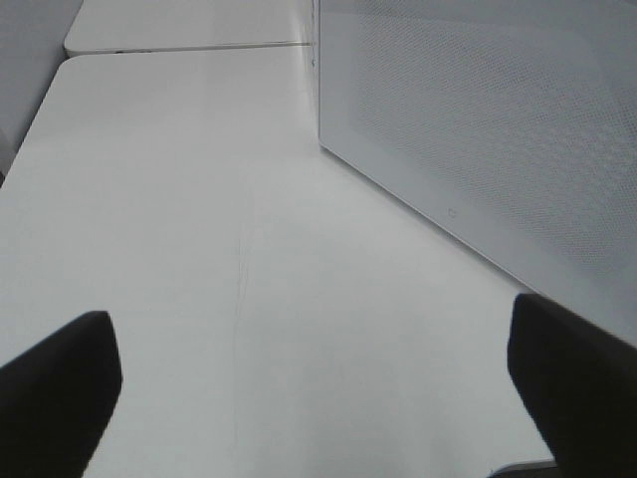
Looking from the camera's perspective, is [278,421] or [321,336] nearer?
[278,421]

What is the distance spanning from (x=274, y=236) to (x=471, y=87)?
0.727ft

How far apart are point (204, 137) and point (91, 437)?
1.609 feet

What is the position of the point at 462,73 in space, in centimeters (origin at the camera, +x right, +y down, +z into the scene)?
(10.4, -10.3, 35.2)

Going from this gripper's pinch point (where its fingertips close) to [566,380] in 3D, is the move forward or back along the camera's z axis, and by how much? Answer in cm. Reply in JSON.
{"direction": "back", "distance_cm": 2.2}

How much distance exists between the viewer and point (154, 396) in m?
0.371

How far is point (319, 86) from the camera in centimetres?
49.1

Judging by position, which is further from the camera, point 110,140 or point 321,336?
point 110,140

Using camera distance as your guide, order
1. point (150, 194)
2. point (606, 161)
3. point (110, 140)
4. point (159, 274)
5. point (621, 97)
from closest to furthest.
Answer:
point (621, 97)
point (606, 161)
point (159, 274)
point (150, 194)
point (110, 140)

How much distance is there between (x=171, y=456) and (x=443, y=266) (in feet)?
0.875

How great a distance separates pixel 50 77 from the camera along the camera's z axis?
663mm

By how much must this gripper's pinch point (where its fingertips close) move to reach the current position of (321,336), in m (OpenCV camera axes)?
(0.004, 0.065, 0.281)

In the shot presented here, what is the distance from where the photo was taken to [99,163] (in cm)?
54.3

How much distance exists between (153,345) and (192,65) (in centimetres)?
41.2

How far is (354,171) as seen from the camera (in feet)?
1.731

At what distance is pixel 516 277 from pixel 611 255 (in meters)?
0.096

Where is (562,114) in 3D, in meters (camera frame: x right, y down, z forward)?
(0.154, -0.065, 0.311)

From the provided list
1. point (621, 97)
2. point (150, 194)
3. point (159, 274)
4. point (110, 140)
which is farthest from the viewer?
point (110, 140)

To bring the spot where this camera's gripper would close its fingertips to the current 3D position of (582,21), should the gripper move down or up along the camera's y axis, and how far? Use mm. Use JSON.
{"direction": "up", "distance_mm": 140}

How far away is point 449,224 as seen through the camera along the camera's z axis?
1.482ft

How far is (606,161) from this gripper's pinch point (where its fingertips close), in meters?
0.264

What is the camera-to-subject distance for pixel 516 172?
0.361m

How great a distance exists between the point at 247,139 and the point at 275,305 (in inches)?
8.79

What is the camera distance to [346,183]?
1.692ft

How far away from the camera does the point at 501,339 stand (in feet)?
1.305

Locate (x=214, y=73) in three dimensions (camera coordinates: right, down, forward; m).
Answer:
(-0.136, -0.191, 0.655)
